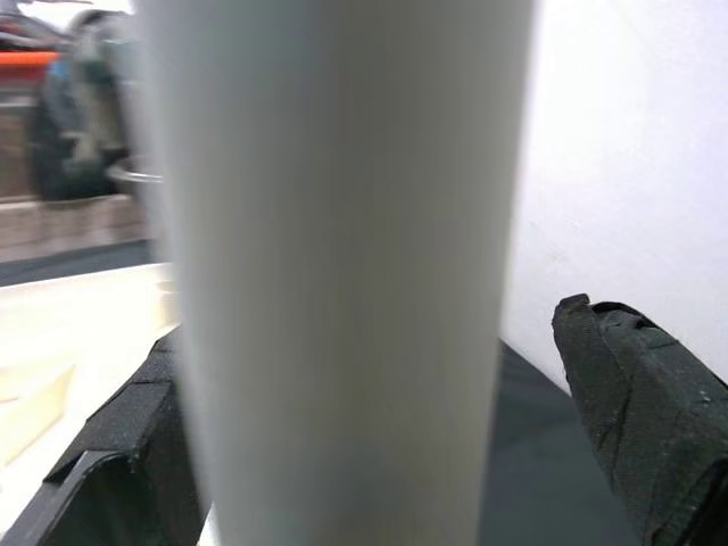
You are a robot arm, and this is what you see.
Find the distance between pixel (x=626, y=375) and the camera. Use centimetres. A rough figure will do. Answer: 7 cm, roughly.
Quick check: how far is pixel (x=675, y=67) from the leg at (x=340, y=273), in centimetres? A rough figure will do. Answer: Roughly 31 cm in a straight line.
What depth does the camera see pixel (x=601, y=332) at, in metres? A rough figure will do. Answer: The camera is 0.08 m from pixel (x=601, y=332).
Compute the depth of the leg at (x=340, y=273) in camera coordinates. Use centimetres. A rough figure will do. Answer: 4 cm or so.
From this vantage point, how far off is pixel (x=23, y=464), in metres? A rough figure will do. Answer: Pixel (x=23, y=464) sits about 0.29 m away.
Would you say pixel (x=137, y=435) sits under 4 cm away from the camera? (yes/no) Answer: No.
